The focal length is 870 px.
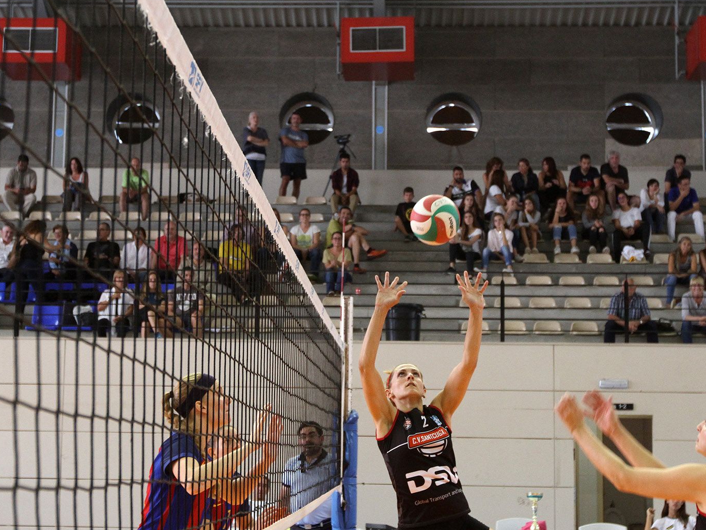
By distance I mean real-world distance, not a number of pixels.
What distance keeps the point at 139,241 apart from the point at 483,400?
374 inches

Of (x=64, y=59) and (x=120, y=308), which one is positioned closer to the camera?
(x=120, y=308)

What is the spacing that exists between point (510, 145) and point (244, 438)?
15177mm

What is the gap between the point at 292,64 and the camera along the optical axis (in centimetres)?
1954

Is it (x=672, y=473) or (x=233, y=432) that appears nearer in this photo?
(x=672, y=473)

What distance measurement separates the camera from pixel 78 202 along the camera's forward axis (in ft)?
40.6

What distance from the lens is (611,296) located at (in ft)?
44.5

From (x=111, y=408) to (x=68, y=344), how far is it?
43.9 inches

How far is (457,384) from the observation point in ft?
19.1

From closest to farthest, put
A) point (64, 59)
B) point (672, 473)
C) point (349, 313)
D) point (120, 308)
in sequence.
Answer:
point (672, 473) < point (349, 313) < point (120, 308) < point (64, 59)

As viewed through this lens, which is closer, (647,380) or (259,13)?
(647,380)

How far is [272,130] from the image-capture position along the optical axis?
759 inches

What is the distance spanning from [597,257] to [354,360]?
16.7 feet

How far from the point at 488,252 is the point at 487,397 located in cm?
284

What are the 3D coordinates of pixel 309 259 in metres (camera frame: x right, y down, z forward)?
(-0.76, -0.09, 15.13)

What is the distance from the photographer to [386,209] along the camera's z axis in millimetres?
17697

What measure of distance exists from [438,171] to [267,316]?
534 inches

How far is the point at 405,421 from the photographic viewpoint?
5415 mm

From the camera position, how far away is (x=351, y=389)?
768 centimetres

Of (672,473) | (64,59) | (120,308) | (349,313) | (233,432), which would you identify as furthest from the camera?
(64,59)

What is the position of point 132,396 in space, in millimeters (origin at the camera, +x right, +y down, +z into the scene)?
(-755, 452, 2997)

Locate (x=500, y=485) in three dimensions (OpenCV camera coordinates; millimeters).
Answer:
(2212, 3306, 12973)

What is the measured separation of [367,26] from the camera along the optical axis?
58.8ft
